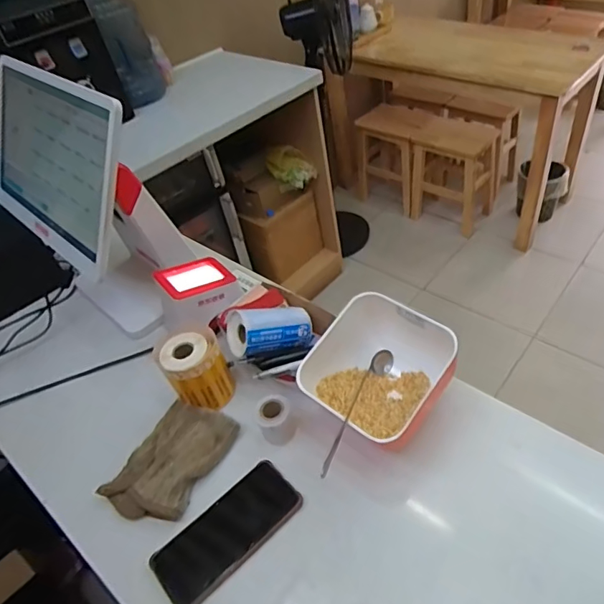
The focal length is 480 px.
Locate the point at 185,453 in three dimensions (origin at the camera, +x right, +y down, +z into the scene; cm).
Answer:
(-14.7, 19.4, 64.4)

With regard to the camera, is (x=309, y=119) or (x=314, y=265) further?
(x=314, y=265)

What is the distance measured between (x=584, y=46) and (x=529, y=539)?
6.988 ft

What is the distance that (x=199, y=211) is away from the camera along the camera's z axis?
1.754m

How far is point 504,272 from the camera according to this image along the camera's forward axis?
6.958 feet

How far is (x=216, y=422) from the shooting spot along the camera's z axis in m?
0.655

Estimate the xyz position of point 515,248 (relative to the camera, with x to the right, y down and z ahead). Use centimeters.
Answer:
(103.0, -26.0, 220.9)

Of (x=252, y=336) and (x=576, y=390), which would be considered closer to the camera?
(x=252, y=336)

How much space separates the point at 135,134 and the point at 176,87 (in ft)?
0.765

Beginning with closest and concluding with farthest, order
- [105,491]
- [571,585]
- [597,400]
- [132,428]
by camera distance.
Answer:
1. [571,585]
2. [105,491]
3. [132,428]
4. [597,400]

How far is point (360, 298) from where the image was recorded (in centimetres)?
63.3

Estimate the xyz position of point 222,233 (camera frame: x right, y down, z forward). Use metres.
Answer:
(-0.292, -0.259, 1.850)

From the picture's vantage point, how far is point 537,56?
1998 millimetres

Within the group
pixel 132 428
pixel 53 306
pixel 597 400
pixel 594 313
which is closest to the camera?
pixel 132 428

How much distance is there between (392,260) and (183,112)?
116.5cm

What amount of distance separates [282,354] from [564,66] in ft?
6.477

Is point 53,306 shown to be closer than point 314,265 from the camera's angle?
Yes

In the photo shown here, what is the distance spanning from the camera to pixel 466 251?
7.455 ft

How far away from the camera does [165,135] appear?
1.583 metres

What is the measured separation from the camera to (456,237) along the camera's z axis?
92.29 inches

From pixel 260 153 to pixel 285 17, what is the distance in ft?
1.581

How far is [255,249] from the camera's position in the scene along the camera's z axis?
1.905 meters

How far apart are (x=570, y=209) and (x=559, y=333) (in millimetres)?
963
